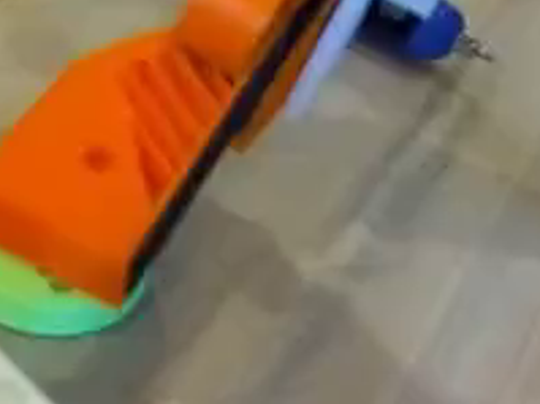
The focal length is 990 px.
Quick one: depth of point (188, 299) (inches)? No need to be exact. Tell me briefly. Measured from the camera, point (188, 299) is 16 inches away.
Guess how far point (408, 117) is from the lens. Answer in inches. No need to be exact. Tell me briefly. Point (408, 117) sits 23 inches from the camera.
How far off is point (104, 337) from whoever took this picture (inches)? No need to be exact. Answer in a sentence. From where the picture was taken, point (104, 337) is about 15 inches away.
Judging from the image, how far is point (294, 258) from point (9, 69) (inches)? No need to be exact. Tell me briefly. Between point (294, 258) and point (9, 69), the distance is 7 inches.
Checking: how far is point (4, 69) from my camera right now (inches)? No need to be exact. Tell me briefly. The camera is separated from point (4, 69) by 19 inches.
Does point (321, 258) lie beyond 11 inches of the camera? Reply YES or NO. YES.
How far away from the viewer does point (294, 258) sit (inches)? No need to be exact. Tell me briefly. By my estimate, point (294, 258) is 18 inches from the camera.
